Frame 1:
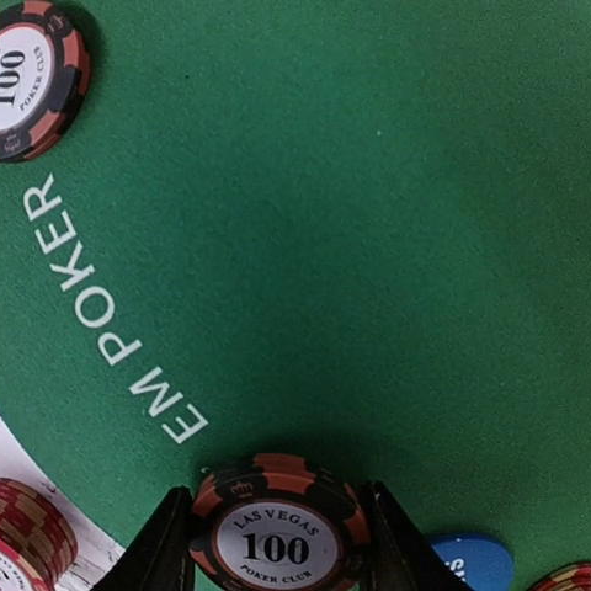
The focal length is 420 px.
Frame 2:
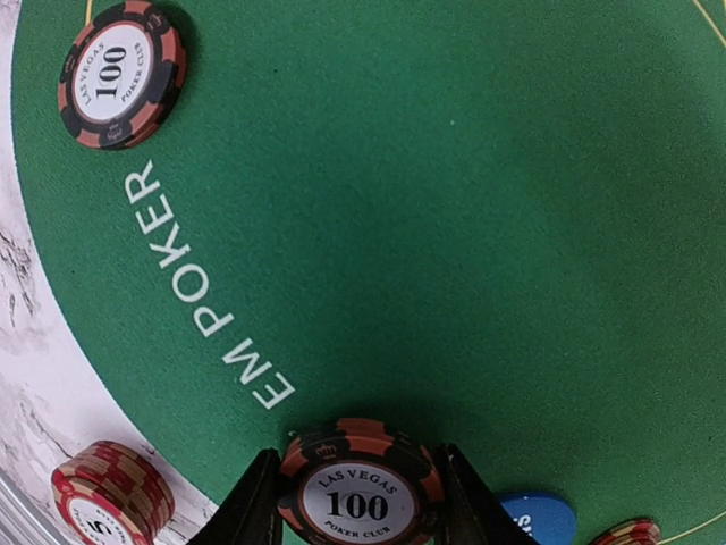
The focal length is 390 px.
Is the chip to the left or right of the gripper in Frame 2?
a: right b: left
b
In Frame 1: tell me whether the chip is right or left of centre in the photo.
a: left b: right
a
